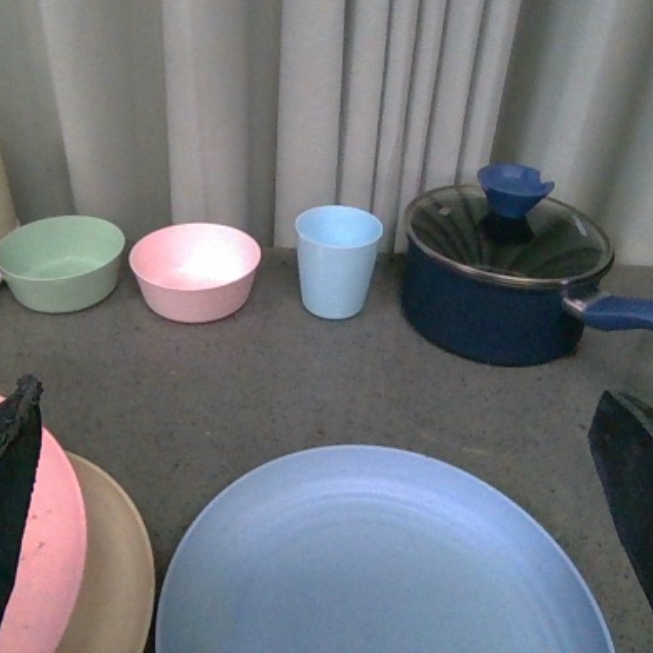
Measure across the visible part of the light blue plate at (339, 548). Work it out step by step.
True span: about 21.0 cm
Opposite edges: (177, 549), (561, 549)
Apparent span = 561 - 177 = 384 px
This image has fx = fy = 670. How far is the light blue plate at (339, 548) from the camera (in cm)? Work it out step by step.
Depth = focal length * true span / apparent span = 670 * 21.0 / 384 = 36.6 cm
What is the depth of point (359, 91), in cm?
59.3
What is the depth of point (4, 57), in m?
0.648
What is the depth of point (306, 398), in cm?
50.0
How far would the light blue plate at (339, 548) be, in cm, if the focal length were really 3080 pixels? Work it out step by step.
Depth = focal length * true span / apparent span = 3080 * 21.0 / 384 = 168.4 cm
